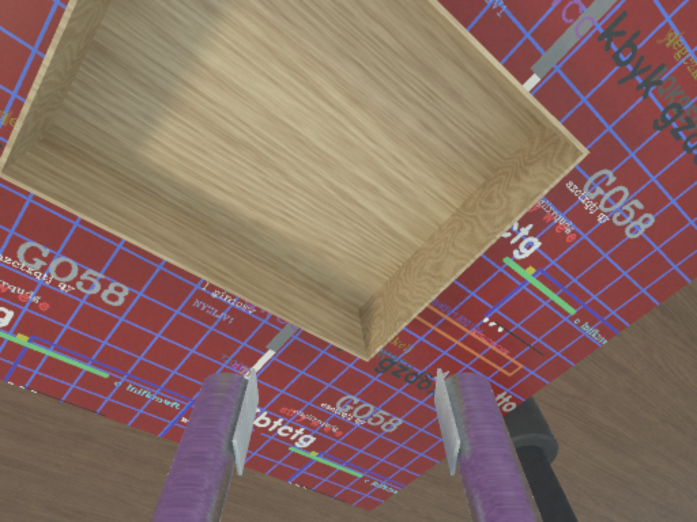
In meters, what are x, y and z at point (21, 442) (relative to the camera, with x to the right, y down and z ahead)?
(-1.096, 0.608, 1.582)

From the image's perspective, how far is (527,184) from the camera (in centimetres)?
32.9

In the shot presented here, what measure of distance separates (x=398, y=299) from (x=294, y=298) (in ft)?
0.28

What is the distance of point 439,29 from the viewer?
30.8cm

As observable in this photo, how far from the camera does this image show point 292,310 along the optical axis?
363mm

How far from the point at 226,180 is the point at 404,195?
13.7 cm

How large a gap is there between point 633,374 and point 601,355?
0.19 m

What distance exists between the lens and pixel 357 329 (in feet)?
1.34

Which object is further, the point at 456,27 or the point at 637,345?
the point at 637,345

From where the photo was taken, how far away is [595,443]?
1926 mm

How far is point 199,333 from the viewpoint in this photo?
436 mm

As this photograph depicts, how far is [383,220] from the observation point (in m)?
0.38

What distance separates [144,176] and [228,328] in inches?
6.24

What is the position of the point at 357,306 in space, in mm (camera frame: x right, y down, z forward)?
(8, 42, 432)

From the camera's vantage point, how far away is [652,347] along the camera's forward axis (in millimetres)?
1628

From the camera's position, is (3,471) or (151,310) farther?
(3,471)

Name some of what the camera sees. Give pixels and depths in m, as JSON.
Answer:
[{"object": "bin", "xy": [290, 148], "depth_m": 0.343}]

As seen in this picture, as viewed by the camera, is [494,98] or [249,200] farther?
[249,200]
